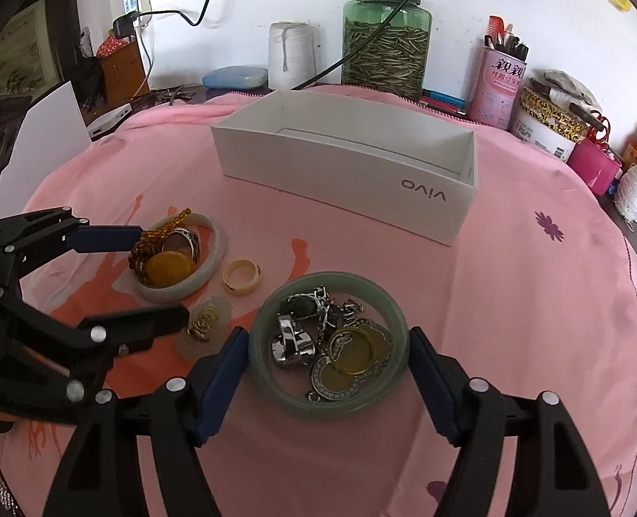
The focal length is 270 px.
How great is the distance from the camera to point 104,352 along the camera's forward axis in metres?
0.073

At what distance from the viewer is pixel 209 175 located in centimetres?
21.0

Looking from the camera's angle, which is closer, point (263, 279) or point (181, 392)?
point (181, 392)

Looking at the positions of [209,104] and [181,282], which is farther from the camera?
[209,104]

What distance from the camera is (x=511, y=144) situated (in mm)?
234

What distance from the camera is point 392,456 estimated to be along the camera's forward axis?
8.7 cm

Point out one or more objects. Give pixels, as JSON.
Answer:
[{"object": "small gold chain", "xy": [203, 323]}, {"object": "cream ring", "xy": [241, 276]}, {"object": "darker green bangle", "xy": [329, 408]}]

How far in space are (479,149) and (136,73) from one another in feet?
2.656

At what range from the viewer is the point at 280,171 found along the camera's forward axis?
177 millimetres

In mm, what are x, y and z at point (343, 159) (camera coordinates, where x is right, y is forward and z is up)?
(14, 147, 57)

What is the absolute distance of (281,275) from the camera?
0.479 ft

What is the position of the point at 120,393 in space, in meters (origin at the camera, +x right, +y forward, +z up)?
(-0.106, 0.100, -0.071)

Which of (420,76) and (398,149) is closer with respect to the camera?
(398,149)

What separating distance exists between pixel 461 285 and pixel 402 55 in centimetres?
27.9

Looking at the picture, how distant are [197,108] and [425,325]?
0.351 metres

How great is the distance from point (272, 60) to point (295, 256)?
0.342 metres

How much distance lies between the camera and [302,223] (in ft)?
0.558

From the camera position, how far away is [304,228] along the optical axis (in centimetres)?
16.8
